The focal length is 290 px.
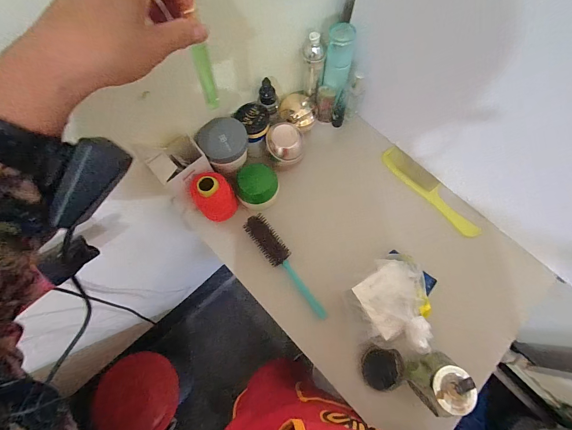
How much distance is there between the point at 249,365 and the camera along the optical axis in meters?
1.145

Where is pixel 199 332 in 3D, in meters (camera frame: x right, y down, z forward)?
(-0.326, 0.446, 1.116)

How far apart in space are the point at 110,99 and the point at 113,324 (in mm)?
577

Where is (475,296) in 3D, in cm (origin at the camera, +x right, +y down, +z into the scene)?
(31.4, 13.4, 46.5)

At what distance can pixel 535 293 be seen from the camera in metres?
0.458

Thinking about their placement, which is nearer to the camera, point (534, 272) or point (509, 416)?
point (534, 272)

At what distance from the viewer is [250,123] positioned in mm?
471

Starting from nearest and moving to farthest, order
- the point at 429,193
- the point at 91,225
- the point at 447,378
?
the point at 447,378 < the point at 91,225 < the point at 429,193

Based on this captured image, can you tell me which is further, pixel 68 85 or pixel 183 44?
pixel 183 44

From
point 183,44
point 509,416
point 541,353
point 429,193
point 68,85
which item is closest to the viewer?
point 68,85

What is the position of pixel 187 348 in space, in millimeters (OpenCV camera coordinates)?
(-361, 489, 1083)

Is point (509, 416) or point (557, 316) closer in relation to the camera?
point (557, 316)

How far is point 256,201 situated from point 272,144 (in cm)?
9.8

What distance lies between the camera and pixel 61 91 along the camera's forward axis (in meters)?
0.184

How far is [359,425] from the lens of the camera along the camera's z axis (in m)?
0.382

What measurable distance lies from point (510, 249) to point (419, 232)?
0.490ft

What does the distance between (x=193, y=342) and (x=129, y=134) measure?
0.939 meters

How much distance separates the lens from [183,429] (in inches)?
39.28

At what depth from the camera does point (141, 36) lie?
0.667 feet

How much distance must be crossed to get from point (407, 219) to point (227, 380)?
0.969 meters

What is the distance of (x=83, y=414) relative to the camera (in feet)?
2.696

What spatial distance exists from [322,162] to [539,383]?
0.940 metres

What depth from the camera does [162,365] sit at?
2.960 ft
